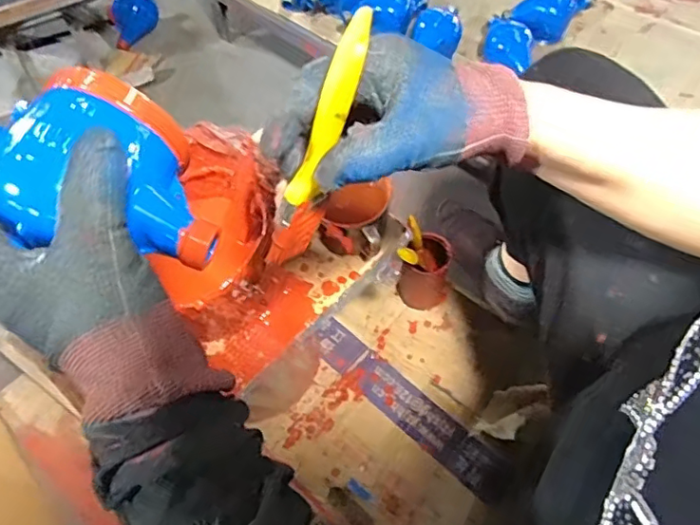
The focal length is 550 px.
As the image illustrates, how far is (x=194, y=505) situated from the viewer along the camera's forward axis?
222mm

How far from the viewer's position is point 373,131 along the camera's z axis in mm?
288

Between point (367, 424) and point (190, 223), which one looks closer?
point (190, 223)

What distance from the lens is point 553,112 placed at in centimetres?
32.0

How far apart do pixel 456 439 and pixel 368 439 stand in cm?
12.4

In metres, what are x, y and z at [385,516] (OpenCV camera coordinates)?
(0.047, 0.338, 0.729)

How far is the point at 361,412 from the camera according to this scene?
0.795m

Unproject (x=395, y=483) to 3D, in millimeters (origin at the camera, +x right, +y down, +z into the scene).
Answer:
(62, 301, 746)

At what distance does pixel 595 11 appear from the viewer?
3.539 feet

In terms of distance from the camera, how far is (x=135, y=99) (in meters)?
0.270

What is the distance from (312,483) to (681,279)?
1.755 ft

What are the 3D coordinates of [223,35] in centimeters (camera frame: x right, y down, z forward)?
(-29.1, -52.3, 127.6)

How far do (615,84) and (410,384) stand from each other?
499 mm

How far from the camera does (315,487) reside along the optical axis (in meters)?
0.747

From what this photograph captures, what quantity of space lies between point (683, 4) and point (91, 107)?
121.0cm

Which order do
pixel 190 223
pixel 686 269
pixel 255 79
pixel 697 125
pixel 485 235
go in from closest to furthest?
pixel 190 223 < pixel 697 125 < pixel 686 269 < pixel 485 235 < pixel 255 79

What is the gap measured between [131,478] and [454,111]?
0.230 metres

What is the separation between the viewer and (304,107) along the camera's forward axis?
0.921 feet

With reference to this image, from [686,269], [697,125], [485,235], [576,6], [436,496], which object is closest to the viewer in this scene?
[697,125]

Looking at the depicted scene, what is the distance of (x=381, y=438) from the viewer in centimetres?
77.4

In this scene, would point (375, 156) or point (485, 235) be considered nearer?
point (375, 156)

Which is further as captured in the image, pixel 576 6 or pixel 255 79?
pixel 255 79
